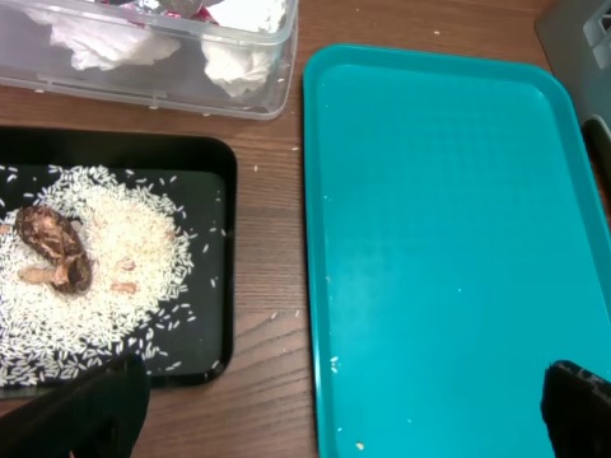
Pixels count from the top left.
In gripper-forward terms, how far away is the teal tray at [469, 290] from the tips? I need it in mm. Leave out the unit. Answer: 238
L/R offset to the brown food scrap at [45, 229] from the tips? I need it in mm. Answer: left by 214
How far forward is the brown food scrap at [45, 229], measured from the fingertips along where the gripper points? I need it in mm. Leave out the unit. Answer: 189
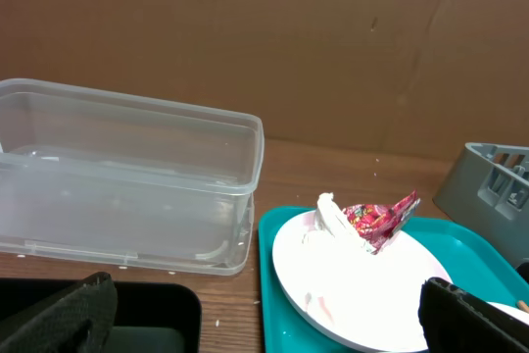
In gripper-forward terms, how far away is the plate at [367, 284] from the tips? I need it in mm. Leave out the unit. Answer: 173
L/R offset to the teal tray at [480, 271] from the tips? I need it in mm. Answer: right by 255
How far forward is the teal tray at [480, 271], measured from the fingertips along where the gripper points? I need it in mm. Leave out the unit. Answer: 221
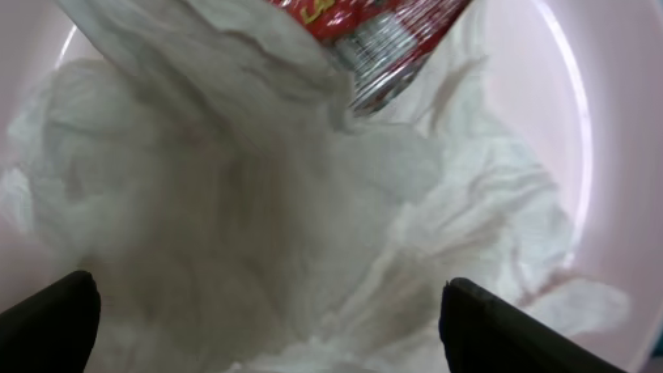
In gripper-forward terms, how far away is the white napkin at [272, 223] from the tips? I need it in mm. Leave out the unit. Answer: 31
L/R offset to the plate at [586, 79] from the tips? I need it in mm. Answer: right by 96
How far forward is the plate at [586, 79], measured from the fingertips along where the gripper points? I need it in mm. Leave out the unit. Answer: 53
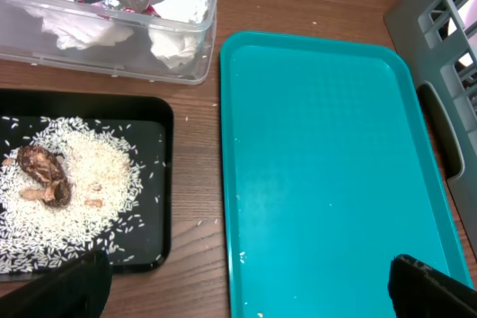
In gripper-forward terms, how far away is the teal tray at [337, 205] from the tips? I need it in mm. Leave out the unit. Answer: 238
L/R offset to the brown food scrap at [38, 162] from the tips? I need it in mm. Answer: left by 213
How far forward is the brown food scrap at [38, 162], measured from the fingertips along where the gripper points? I need it in mm. Leave out the unit. Answer: 189
